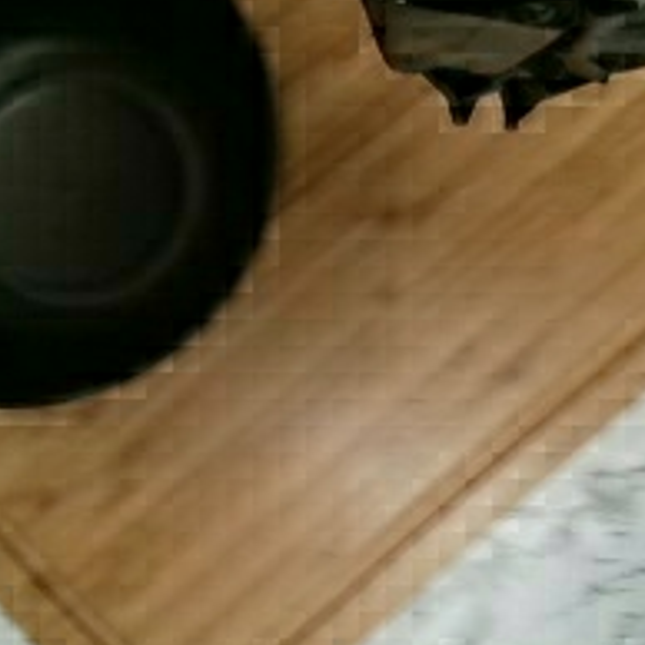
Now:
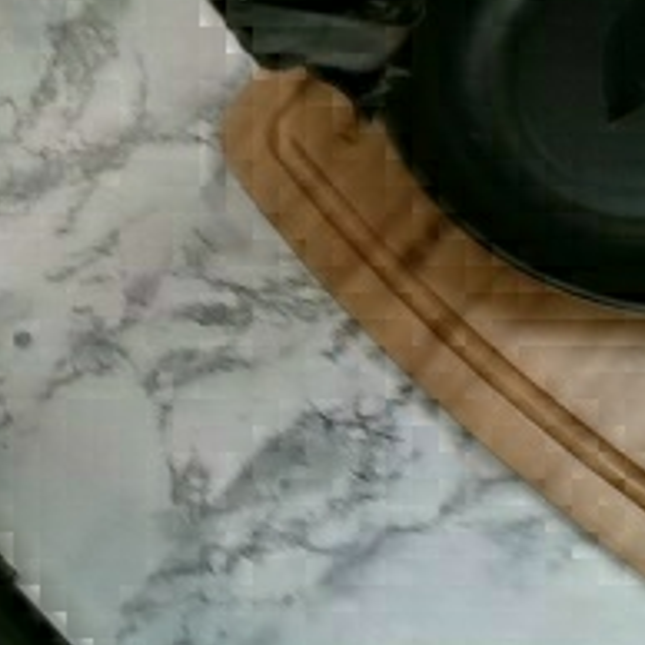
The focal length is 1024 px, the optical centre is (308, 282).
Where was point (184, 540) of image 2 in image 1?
out of view
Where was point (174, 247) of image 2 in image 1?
out of view
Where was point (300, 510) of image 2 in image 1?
out of view
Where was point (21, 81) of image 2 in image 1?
out of view
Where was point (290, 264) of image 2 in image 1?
out of view
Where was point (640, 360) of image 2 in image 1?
[21, 416]
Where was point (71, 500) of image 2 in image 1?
out of view
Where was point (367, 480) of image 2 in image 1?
out of view
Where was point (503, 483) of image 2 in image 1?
out of view
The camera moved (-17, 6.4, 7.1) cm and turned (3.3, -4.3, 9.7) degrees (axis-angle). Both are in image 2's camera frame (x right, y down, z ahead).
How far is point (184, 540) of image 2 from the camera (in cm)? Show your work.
Same point in image 1: out of view, so can't triangulate
Depth ≈ 34.6 cm
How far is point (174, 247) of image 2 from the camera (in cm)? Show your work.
Same point in image 1: out of view, so can't triangulate
Depth ≈ 36.3 cm
